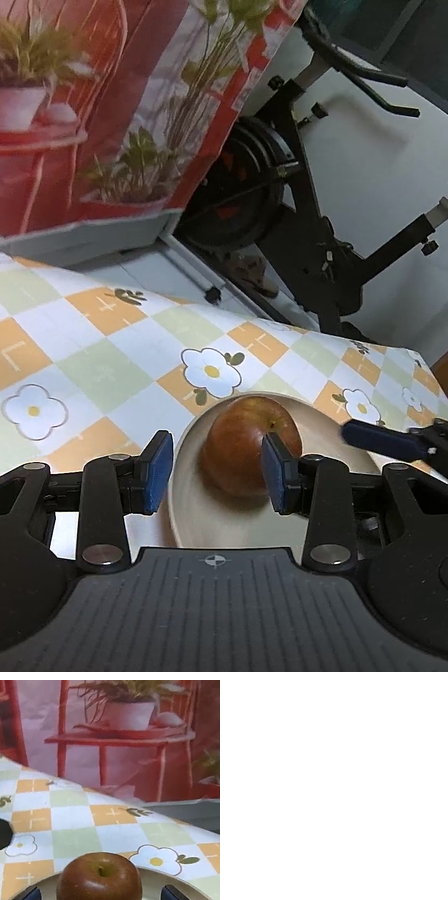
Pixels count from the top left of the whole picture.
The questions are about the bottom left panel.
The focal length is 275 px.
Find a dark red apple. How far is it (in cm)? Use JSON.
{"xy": [99, 892], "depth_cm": 18.1}
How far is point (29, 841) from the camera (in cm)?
31.7
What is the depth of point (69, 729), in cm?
75.3
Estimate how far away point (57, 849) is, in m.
0.30
